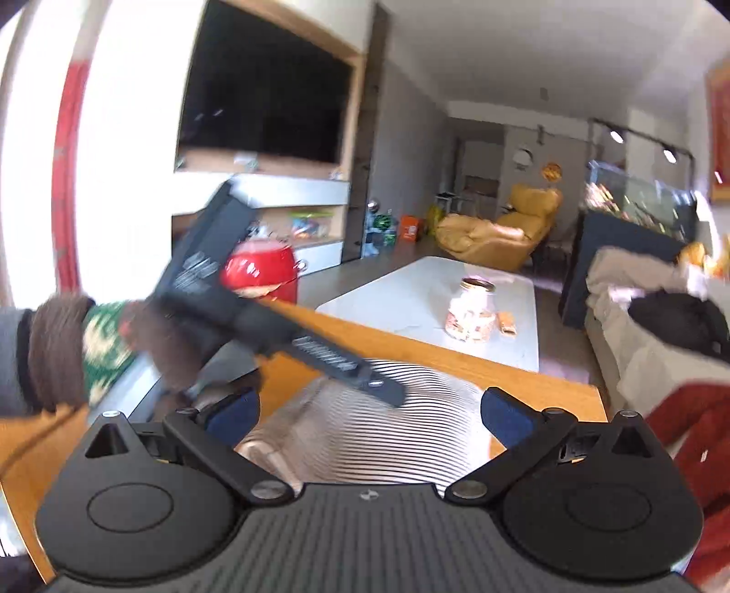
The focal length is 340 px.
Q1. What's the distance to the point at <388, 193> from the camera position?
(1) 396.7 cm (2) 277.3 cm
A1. (1)

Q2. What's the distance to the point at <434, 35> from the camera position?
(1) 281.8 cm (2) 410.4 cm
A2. (1)

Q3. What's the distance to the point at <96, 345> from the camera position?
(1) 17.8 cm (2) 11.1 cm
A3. (1)

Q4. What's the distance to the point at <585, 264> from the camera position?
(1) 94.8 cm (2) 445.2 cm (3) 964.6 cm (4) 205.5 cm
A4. (4)

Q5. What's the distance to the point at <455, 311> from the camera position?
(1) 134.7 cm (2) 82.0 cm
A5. (2)

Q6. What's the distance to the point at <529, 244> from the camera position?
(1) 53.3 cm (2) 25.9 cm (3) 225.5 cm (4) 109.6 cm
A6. (3)

